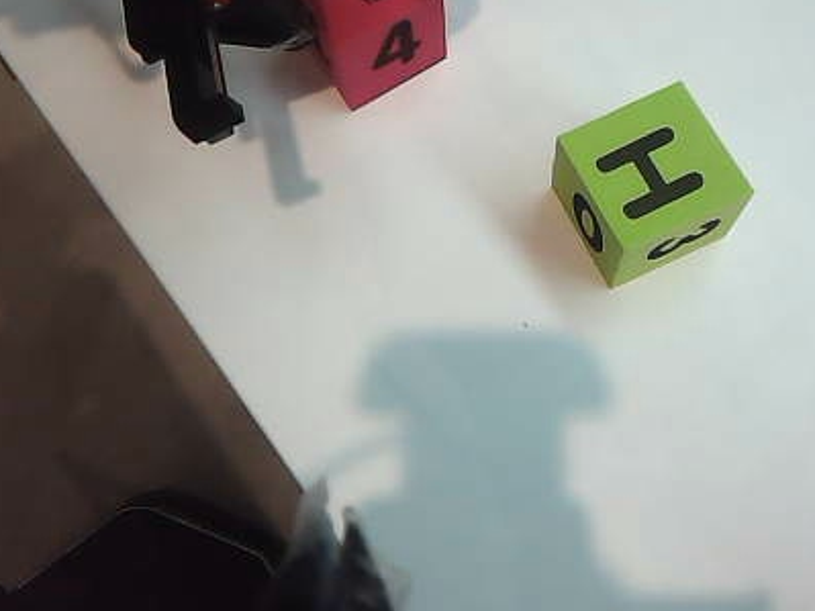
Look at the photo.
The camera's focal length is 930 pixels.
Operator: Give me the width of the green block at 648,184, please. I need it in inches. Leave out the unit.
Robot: 2.4
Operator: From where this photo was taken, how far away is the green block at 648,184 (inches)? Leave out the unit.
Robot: 13.0
